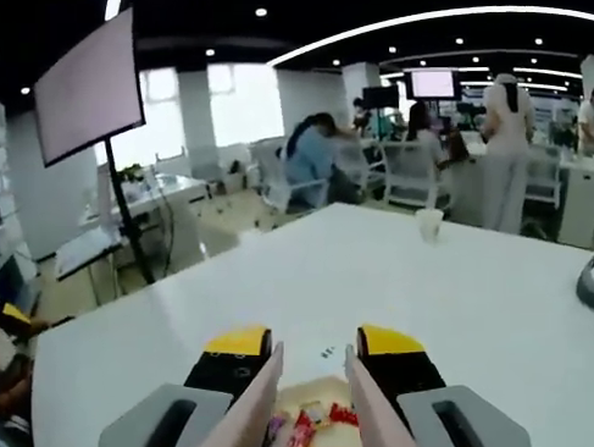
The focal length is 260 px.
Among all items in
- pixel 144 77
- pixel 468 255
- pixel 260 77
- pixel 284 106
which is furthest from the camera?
pixel 284 106

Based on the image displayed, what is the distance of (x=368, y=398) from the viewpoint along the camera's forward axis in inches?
2.31

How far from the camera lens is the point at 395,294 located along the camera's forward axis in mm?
470

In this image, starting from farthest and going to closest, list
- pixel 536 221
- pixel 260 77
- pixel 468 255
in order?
1. pixel 260 77
2. pixel 536 221
3. pixel 468 255

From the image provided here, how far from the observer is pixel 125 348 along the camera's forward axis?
15.37 inches

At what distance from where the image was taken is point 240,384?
0.215 feet

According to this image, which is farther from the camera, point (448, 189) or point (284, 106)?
point (284, 106)

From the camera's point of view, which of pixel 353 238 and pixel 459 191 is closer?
pixel 353 238

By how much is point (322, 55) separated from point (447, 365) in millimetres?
6157

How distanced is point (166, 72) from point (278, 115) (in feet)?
8.532

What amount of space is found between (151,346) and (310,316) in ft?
1.047

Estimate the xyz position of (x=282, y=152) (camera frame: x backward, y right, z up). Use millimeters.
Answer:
(-1943, -117, 549)

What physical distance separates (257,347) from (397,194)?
84.35 inches

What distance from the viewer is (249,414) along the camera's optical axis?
52 millimetres

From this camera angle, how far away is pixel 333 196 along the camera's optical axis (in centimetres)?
205.4

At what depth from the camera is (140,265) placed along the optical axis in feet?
2.773

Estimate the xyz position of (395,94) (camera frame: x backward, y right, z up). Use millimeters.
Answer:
(-2977, 1311, 1723)

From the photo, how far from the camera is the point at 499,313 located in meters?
0.340

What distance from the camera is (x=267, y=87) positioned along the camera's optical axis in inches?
196.10

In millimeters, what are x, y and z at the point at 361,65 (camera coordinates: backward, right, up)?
(-4946, 1425, 3583)

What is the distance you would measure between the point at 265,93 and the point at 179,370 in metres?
5.538

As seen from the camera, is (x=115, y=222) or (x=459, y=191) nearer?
(x=115, y=222)

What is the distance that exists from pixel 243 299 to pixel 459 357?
430mm
